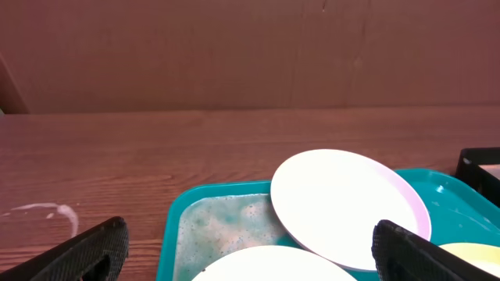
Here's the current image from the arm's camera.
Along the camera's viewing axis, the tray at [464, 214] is 33 cm out.
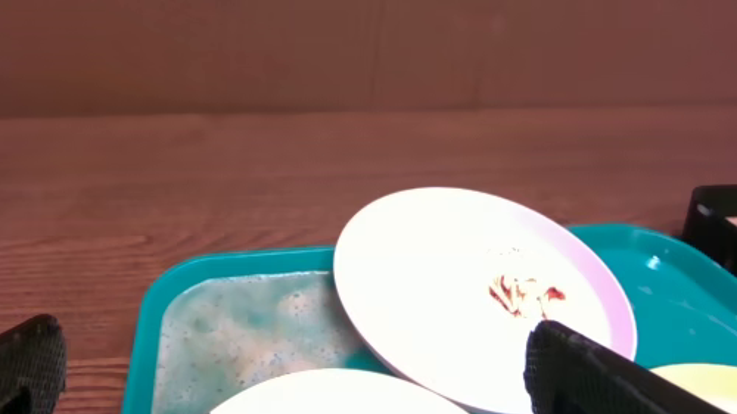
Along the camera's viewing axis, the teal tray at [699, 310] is 33 cm out.
